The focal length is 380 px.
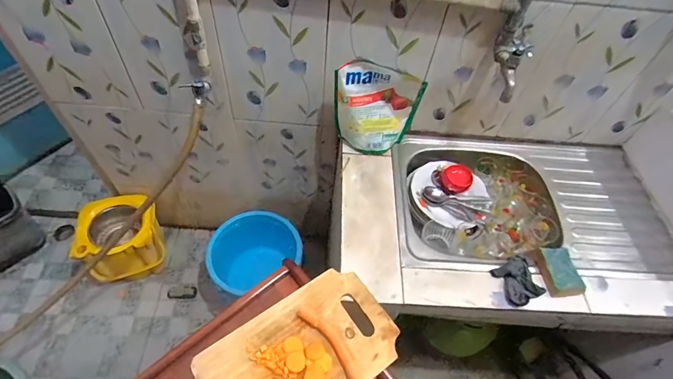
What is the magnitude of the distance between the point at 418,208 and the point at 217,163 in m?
0.66

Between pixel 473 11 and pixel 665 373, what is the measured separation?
0.99 metres

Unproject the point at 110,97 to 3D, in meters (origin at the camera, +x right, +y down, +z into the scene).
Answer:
(-0.605, -0.246, 1.003)

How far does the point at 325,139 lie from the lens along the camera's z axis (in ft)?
3.57

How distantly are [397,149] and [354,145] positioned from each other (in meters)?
0.11

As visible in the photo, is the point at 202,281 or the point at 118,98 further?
the point at 202,281

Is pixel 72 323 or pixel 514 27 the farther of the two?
pixel 72 323

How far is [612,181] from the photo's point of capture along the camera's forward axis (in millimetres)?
1052

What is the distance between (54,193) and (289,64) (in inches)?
55.14

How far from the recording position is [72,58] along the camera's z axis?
90.7cm

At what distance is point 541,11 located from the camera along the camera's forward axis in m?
0.76

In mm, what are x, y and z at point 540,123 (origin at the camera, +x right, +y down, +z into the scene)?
(557, -180, 1026)

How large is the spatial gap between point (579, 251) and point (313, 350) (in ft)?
2.33

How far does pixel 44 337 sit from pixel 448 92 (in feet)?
5.08

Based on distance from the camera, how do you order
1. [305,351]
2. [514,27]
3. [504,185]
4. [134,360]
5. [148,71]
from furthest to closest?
[134,360] → [504,185] → [148,71] → [514,27] → [305,351]

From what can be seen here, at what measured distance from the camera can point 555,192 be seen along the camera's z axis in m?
1.00

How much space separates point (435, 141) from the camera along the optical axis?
39.75 inches

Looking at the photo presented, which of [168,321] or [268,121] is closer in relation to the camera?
[268,121]

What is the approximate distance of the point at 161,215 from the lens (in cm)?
145.5

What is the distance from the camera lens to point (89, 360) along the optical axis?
50.18 inches

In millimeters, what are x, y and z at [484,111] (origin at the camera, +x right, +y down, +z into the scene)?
(386, -204, 981)

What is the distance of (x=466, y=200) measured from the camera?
99.5 centimetres

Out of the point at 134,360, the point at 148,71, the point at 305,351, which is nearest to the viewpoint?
the point at 305,351
